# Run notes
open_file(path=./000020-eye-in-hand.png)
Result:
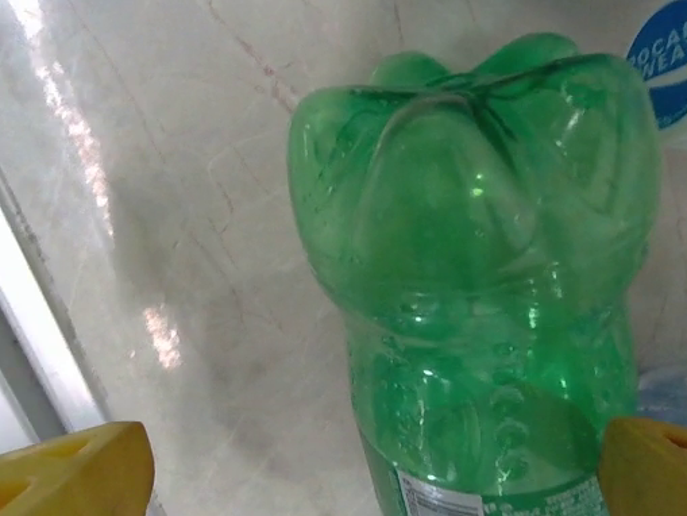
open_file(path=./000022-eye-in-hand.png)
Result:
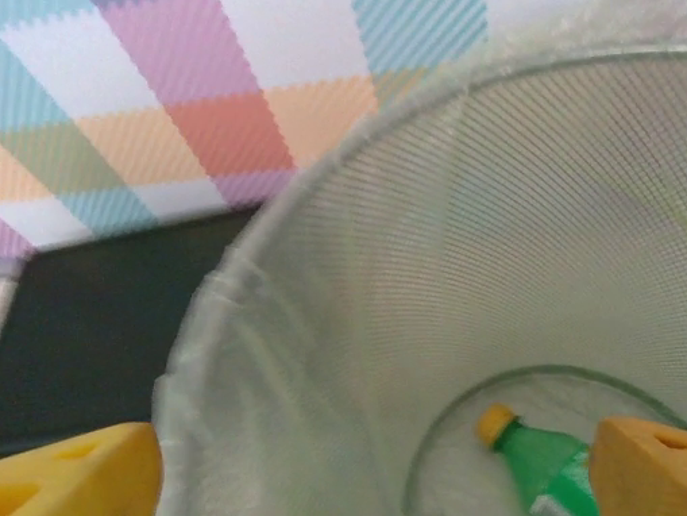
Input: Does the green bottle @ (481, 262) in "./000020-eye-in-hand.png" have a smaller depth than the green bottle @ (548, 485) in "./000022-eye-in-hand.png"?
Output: Yes
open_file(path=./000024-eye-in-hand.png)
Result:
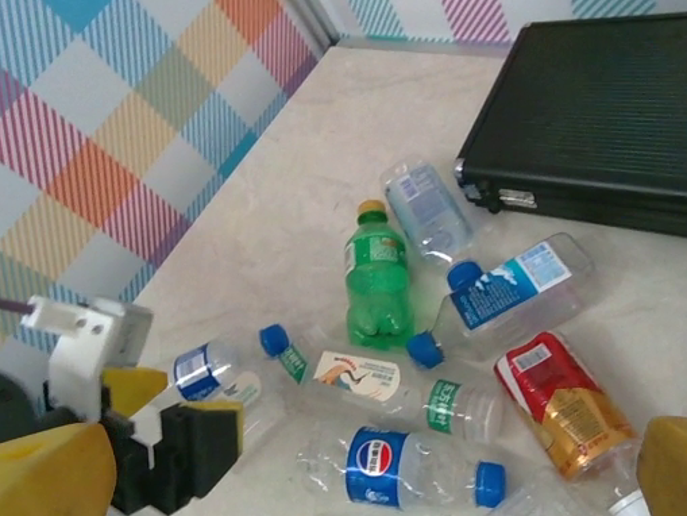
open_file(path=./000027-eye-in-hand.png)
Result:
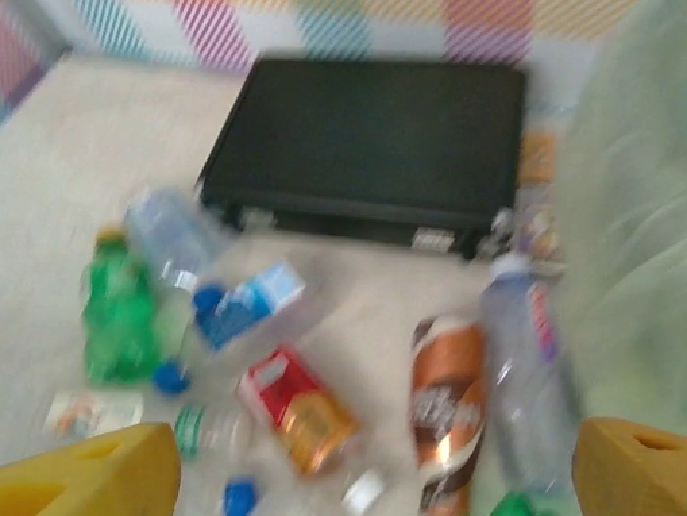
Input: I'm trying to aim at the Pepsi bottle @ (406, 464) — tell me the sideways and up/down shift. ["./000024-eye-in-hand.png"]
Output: 27 mm to the right / 234 mm down
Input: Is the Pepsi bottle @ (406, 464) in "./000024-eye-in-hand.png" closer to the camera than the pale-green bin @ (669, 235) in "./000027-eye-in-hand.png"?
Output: No
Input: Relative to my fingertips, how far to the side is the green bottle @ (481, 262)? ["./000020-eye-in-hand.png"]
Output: 15 mm to the right
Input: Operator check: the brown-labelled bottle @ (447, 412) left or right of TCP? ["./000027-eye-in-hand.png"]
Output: Right
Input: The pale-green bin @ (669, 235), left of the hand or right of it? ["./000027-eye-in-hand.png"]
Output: Right
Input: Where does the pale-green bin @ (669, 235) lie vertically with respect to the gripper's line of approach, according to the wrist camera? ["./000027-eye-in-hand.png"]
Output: 9 mm up
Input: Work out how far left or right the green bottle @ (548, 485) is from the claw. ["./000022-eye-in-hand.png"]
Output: 111 mm to the right
